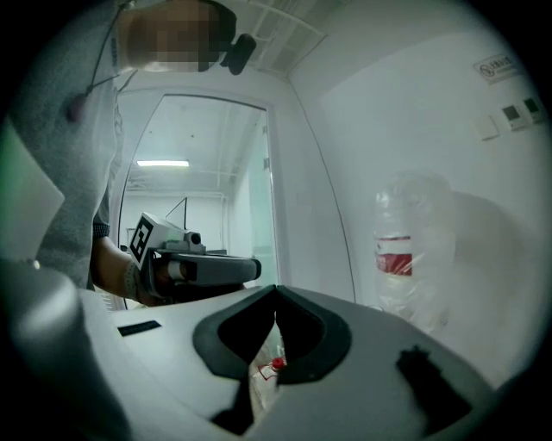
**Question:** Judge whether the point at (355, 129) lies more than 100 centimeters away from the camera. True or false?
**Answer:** false

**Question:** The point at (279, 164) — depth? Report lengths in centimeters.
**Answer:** 87.7

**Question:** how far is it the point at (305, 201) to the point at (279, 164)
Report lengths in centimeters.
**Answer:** 32.0

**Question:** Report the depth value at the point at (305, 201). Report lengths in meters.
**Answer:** 0.891

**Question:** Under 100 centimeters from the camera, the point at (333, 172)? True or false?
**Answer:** true

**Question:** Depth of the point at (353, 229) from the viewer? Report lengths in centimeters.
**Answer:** 61.9

